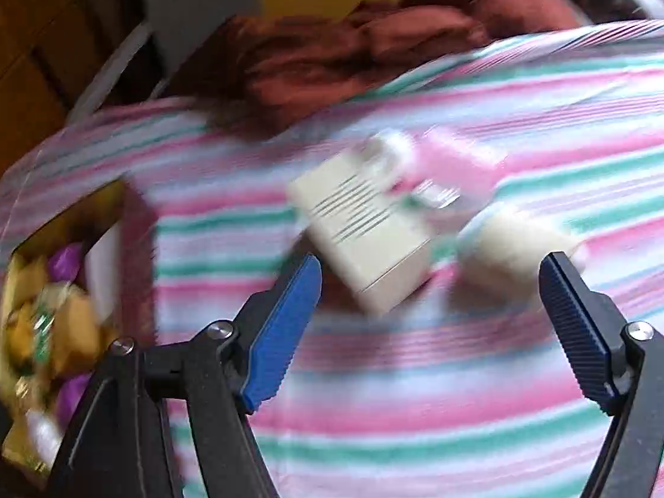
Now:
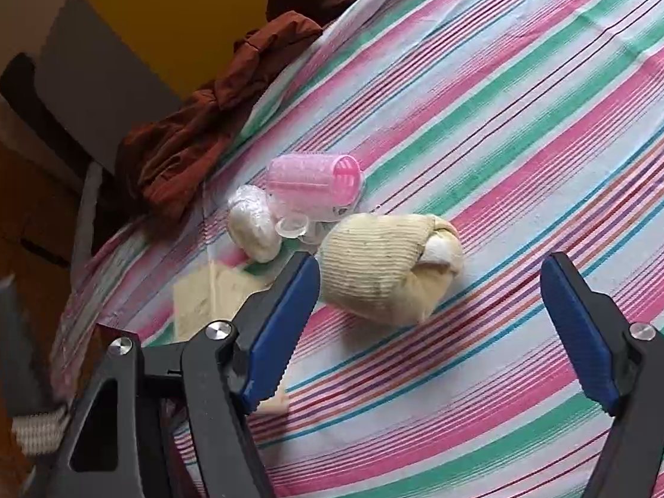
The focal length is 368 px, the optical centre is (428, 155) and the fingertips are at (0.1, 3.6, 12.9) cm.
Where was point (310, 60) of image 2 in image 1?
[469, 63]
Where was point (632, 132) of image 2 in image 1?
out of view
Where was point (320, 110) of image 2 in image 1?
[469, 108]
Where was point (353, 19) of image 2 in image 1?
[518, 52]
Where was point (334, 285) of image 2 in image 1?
[488, 256]
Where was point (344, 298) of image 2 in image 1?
[489, 268]
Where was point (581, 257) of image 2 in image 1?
[645, 304]
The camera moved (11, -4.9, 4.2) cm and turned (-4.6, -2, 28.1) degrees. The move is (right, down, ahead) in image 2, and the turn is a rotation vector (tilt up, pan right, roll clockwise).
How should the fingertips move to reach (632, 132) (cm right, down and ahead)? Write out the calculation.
Match in image 1: out of view, so can't triangulate
Depth ≈ 18.4 cm
Right of the camera ≈ 11.5 cm
Down from the camera ≈ -1.3 cm
Offset = (right, down, depth) − fingertips = (11.5, -1.3, 18.4) − (0.1, 3.6, 12.9) = (11.4, -4.9, 5.5) cm
If I closed now, would that point be between the fingertips? no
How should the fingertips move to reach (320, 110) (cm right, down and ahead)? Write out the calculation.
Match in image 1: (469, 108)
Lens distortion: small
Without the rotation = (469, 108) rotated by (4.6, 2, -28.1) degrees = (448, 61)
Shift in x = 448 − 320 = 128 px
Pixels from centre = 448 − 428 = 20 px
Depth = (focal length × move right − pixels from centre × move ahead) / shift = (368 × 11 − 20 × 4.2) / 128 = (4048 − 84) / 128 = 3964 / 128 = 31.0 cm
Right of the camera ≈ -9.5 cm
Down from the camera ≈ -4.0 cm
Offset = (right, down, depth) − fingertips = (-9.5, -4.0, 31.0) − (0.1, 3.6, 12.9) = (-9.6, -7.6, 18.1) cm
If I closed now, would that point be between the fingertips? no
